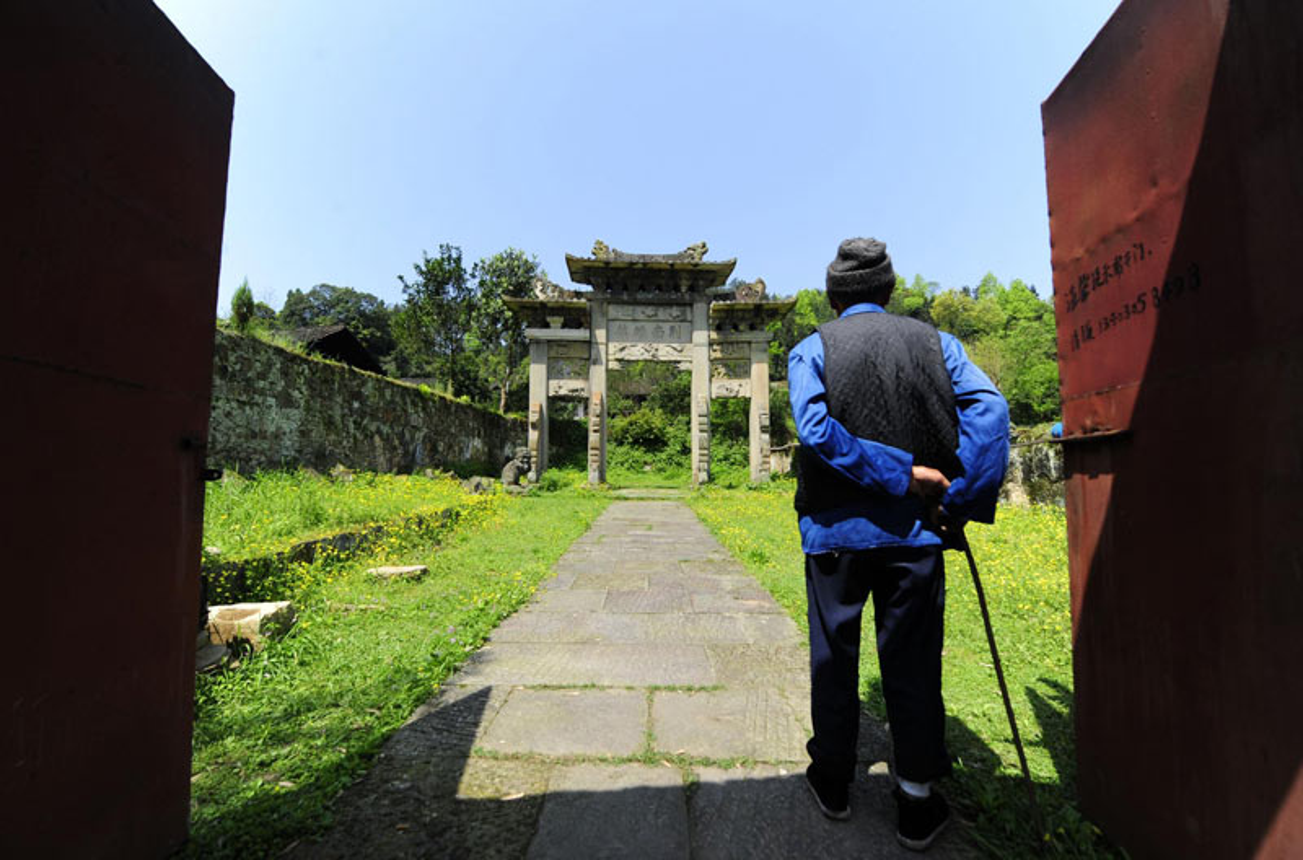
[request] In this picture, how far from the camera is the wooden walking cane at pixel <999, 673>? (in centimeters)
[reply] Around 196.4 cm.
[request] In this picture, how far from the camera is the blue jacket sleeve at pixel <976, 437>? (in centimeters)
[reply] Around 190.4 cm.
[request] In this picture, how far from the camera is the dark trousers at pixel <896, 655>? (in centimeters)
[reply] Around 191.0 cm.
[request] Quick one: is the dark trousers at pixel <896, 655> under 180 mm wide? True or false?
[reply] False.
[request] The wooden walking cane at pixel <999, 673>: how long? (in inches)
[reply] Around 37.1 in.
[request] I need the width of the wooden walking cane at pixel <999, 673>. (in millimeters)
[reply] Around 20 mm.
